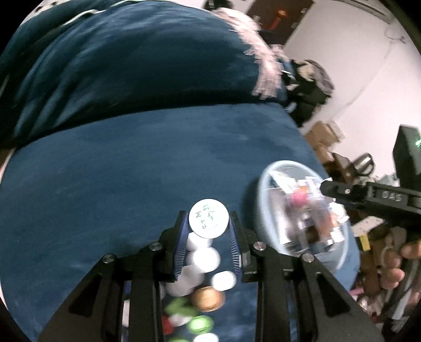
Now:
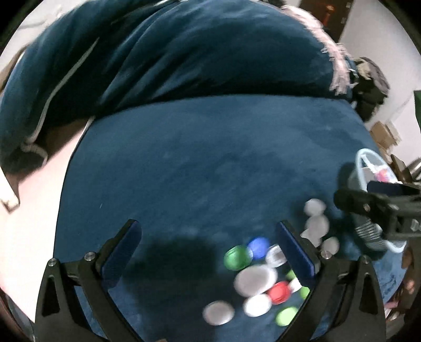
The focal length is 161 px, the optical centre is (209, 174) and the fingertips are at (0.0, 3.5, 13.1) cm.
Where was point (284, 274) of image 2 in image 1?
[163, 308]
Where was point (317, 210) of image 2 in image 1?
[202, 243]
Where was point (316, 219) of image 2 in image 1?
[202, 253]
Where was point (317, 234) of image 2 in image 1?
[203, 270]
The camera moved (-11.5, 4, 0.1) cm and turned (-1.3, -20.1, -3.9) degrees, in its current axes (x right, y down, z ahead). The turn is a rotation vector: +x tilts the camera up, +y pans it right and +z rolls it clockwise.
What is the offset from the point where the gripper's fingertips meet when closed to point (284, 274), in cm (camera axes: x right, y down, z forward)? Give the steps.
Same point in image 1: (163, 308)
Lens distortion: too large to triangulate
Depth by eye: about 17.0 cm
Right of the camera: about 10.3 cm
Down from the camera: about 13.7 cm
Offset = (right, down, depth) - fingertips = (10.3, 13.7, 17.0) - (0.0, 3.5, 13.1) = (10.3, 10.2, 3.9) cm
If I closed now, would that point be between the fingertips? no
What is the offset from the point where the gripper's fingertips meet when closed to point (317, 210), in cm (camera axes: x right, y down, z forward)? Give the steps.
Same point in image 1: (202, 243)
Lens distortion: too large to triangulate
Depth by eye: about 22.2 cm
Right of the camera: about 18.2 cm
Down from the camera: about 6.1 cm
Offset = (right, down, depth) - fingertips = (18.2, 6.1, 22.2) - (0.0, 3.5, 13.1) = (18.2, 2.6, 9.1) cm
If I closed now, would that point be between the fingertips? no
